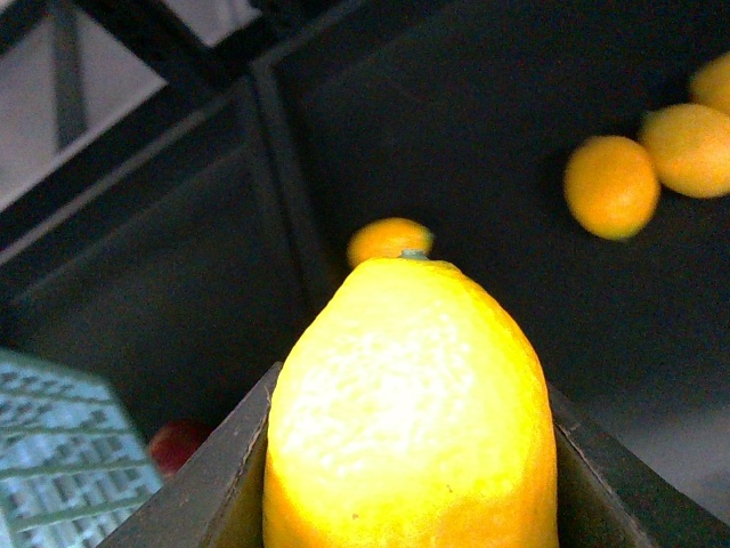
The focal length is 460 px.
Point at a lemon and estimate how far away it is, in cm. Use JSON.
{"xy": [411, 411], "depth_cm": 6.8}
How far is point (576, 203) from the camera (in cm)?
38.4
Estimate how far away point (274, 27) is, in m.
0.602
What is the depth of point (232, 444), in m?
0.071
